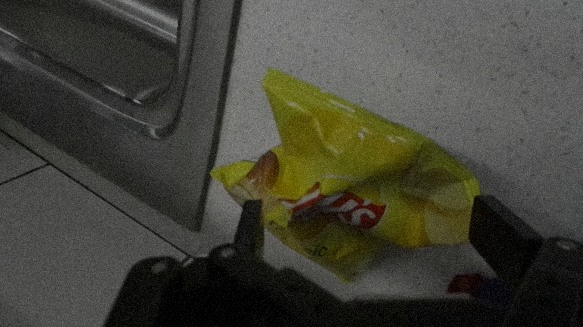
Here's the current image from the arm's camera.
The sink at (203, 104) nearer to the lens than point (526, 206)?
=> No
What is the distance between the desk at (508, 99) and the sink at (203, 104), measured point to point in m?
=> 0.195 m
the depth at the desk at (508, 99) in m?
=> 0.194 m
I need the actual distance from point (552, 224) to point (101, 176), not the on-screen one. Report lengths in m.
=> 0.377 m
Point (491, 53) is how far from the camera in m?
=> 0.190 m
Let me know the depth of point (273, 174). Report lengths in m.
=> 0.215 m
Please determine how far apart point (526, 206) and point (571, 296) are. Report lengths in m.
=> 0.135 m
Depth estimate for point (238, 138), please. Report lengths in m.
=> 0.287 m
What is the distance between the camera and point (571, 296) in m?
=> 0.088 m
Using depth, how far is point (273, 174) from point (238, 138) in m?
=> 0.082 m
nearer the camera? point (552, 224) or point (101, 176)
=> Point (552, 224)
